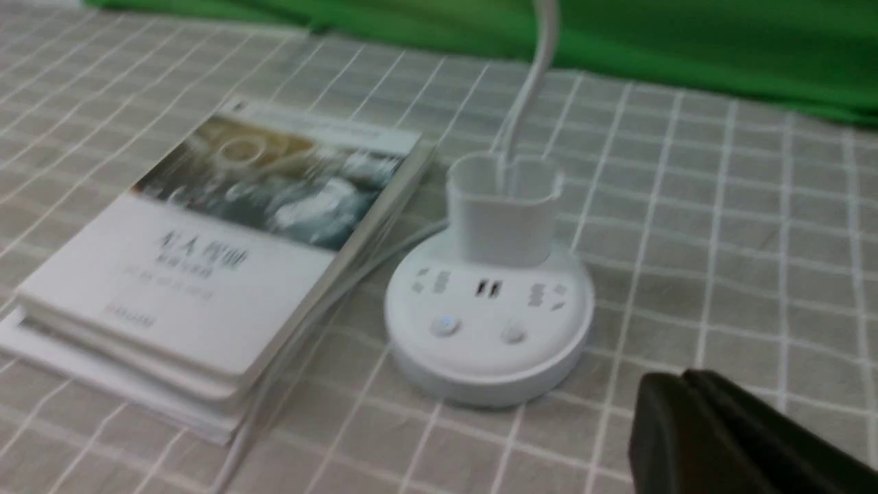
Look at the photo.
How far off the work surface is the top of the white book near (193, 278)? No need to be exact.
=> 4 centimetres
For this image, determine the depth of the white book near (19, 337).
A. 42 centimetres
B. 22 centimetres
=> A
